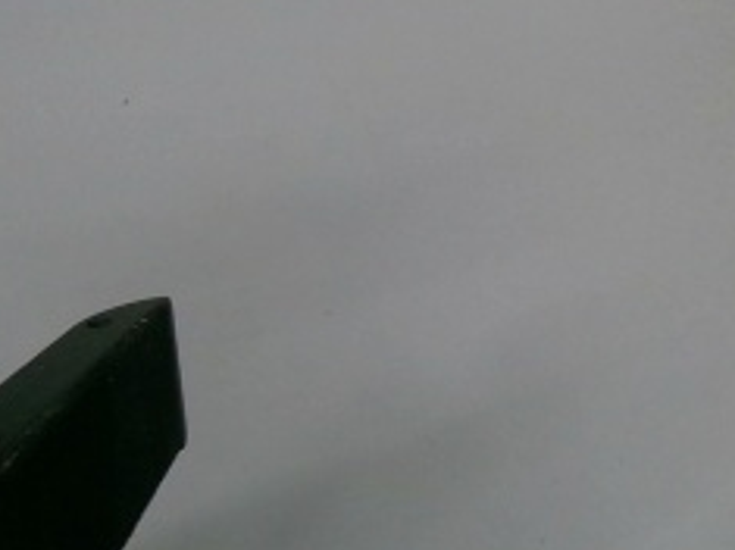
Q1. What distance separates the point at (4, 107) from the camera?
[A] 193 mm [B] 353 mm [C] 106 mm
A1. A

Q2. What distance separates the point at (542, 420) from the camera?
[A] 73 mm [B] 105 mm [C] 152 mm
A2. C

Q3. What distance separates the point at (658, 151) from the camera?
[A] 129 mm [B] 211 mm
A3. B

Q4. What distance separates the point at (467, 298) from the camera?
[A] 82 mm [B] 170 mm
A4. B

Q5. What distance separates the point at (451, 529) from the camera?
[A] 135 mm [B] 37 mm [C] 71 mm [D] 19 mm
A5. A

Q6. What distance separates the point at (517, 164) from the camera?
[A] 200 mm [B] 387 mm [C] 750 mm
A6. A

